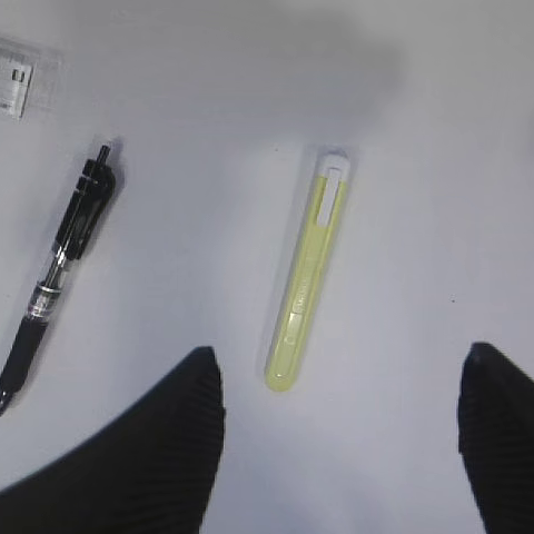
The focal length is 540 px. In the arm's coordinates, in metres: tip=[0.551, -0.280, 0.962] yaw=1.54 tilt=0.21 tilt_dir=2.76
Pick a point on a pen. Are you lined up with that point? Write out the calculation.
Pen: at (95, 184)
Spot straight below the gripper: (309, 223)
Error right in the image ≈ -0.102 m
Error up in the image ≈ 0.020 m
Image right, in the arm's axes = (cos(yaw), sin(yaw)) = (cos(1.54), sin(1.54)) = (0.031, 1.000)
Image up, in the arm's axes = (-sin(yaw), cos(yaw)) = (-1.000, 0.031)
Move = error right × image right + error up × image up = -0.102 × (0.031, 1.000) + 0.020 × (-1.000, 0.031) = (-0.023, -0.101) m
New position = tip + move = (0.551, -0.280) + (-0.023, -0.101) = (0.528, -0.381) m
Distance to move = √((-0.023)² + (-0.101)²) = 0.104 m
Lined up (within 0.02 m)? 0.104 ≥ 0.02, so no
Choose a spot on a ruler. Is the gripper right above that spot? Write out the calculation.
Ruler: at (9, 67)
Spot straight below the gripper: (309, 223)
Error right in the image ≈ -0.136 m
Error up in the image ≈ 0.073 m
Image right, in the arm's axes = (cos(yaw), sin(yaw)) = (cos(1.54), sin(1.54)) = (0.031, 1.000)
Image up, in the arm's axes = (-sin(yaw), cos(yaw)) = (-1.000, 0.031)
Move = error right × image right + error up × image up = -0.136 × (0.031, 1.000) + 0.073 × (-1.000, 0.031) = (-0.077, -0.134) m
New position = tip + move = (0.551, -0.280) + (-0.077, -0.134) = (0.474, -0.414) m
Distance to move = √((-0.077)² + (-0.134)²) = 0.155 m
Lined up (within 0.02 m)? 0.155 ≥ 0.02, so no
